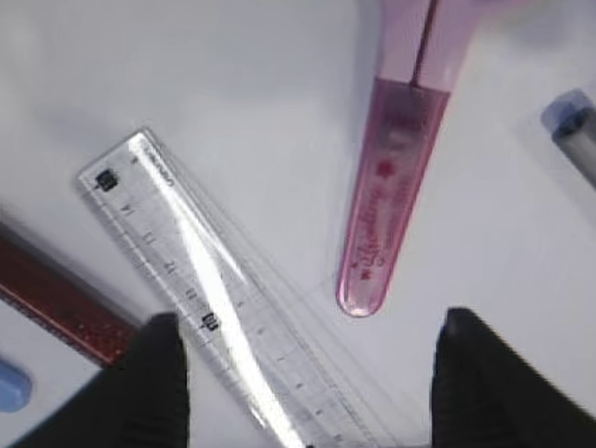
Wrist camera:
Question: Distance of the spot at x=282, y=94 from the lens (m)?
Answer: Approximately 0.176m.

Question: 0.5m: is the spot at x=356, y=298 farther than that from the camera? Write 1 for yes and 0 for no.
Answer: 0

Question: Depth of the spot at x=4, y=440 minus depth of the spot at x=196, y=238 (m)?
Answer: 0.053m, approximately.

